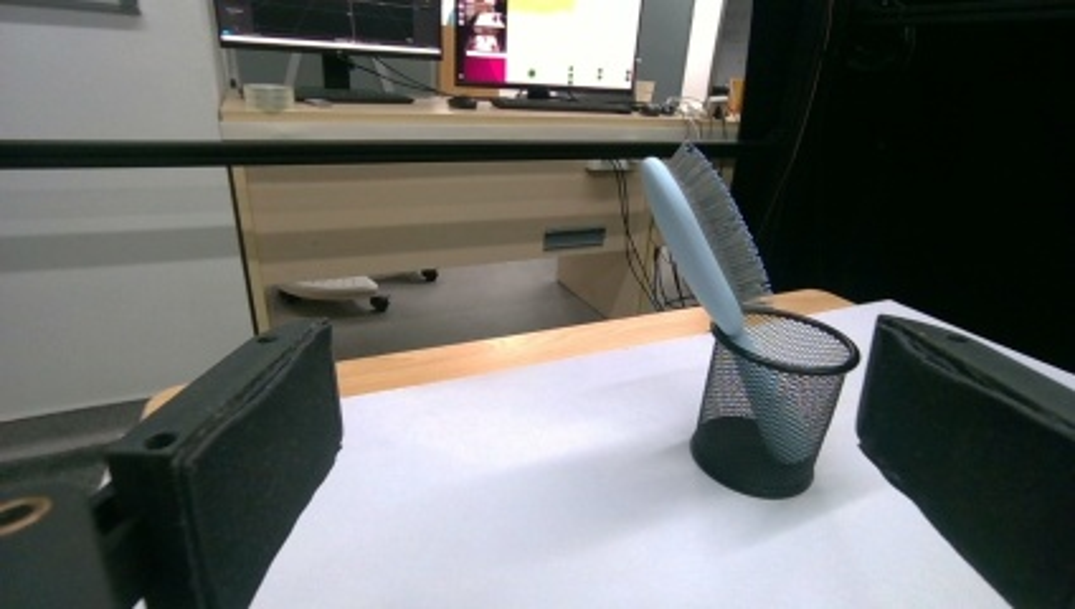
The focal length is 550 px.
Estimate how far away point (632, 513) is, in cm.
33.5
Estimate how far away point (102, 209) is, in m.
1.140
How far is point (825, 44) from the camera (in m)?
1.351
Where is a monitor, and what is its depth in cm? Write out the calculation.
Location: (546, 46)
Opposite edges: (455, 49), (635, 49)
Span in pixels = 635 - 455 = 180 px
Real span ≈ 59.9 cm
Depth = focal length * real span / span in pixels = 550 * 59.9 / 180 = 183.0 cm
